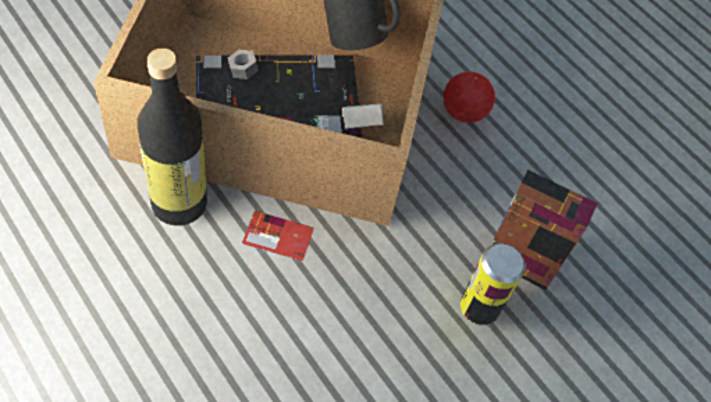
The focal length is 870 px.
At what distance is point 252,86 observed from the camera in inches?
50.07

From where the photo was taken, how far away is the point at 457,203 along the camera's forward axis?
4.047 ft

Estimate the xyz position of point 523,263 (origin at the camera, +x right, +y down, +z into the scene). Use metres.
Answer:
(0.200, 0.074, 1.042)

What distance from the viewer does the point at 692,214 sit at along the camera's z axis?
1266 mm

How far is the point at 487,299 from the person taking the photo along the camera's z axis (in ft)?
3.52

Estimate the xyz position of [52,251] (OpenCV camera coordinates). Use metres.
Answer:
(-0.395, 0.065, 1.131)

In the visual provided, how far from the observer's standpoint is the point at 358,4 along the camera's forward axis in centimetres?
116.5

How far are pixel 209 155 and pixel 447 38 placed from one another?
18.37 inches

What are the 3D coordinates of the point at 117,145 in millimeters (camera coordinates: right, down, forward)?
(-325, -76, 1181)

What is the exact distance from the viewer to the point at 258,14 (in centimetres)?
132.6

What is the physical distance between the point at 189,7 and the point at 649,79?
2.429ft

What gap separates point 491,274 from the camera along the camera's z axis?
1.03 metres

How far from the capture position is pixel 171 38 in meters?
1.31

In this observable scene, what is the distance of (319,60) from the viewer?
1311 mm
